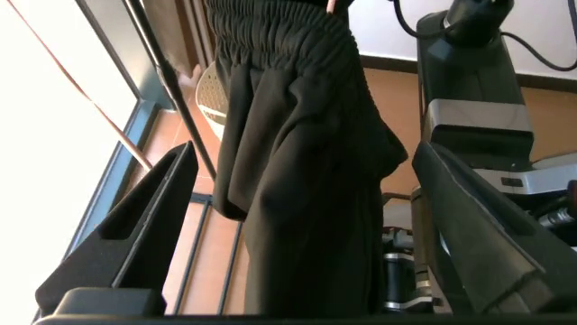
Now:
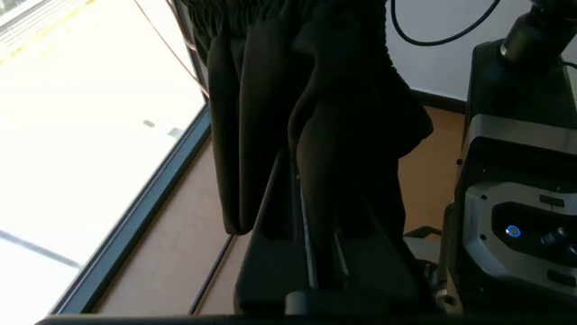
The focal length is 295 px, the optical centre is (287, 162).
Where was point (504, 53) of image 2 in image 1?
[447, 27]
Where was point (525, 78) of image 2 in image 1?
[469, 53]
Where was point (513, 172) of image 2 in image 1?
[473, 155]
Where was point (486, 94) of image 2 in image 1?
[437, 75]
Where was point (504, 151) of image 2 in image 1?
[463, 136]
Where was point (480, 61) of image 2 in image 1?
[425, 38]
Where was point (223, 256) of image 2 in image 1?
[192, 263]
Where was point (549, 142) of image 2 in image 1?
[502, 120]
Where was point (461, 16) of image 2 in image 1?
out of view
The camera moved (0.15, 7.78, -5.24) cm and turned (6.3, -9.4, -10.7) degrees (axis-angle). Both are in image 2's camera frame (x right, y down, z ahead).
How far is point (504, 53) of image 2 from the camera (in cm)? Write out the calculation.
Match in image 1: (447, 27)
Lens distortion: small
With the camera's turn undone = (447, 27) rotated by (-6.3, 9.4, 10.7) degrees = (530, 90)
Shift in y = 90 - 53 = 37 px
Pixels from centre = 90 - 162 = -72 px
Depth = (focal length * move down - pixels from centre * move ahead) / shift = (295 * 7.78 - (-72) * (-5.24)) / 37 = (2295.1 - 377.28) / 37 = 1917.82 / 37 = 51.8 cm
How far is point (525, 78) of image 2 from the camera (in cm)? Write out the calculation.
Match in image 1: (469, 53)
Lens distortion: small
With the camera's turn undone = (469, 53) rotated by (-6.3, 9.4, 10.7) degrees = (554, 120)
Shift in y = 120 - 78 = 42 px
Pixels from centre = 120 - 162 = -42 px
Depth = (focal length * move down - pixels from centre * move ahead) / shift = (295 * 7.78 - (-42) * (-5.24)) / 42 = (2295.1 - 220.08) / 42 = 2075.02 / 42 = 49.4 cm
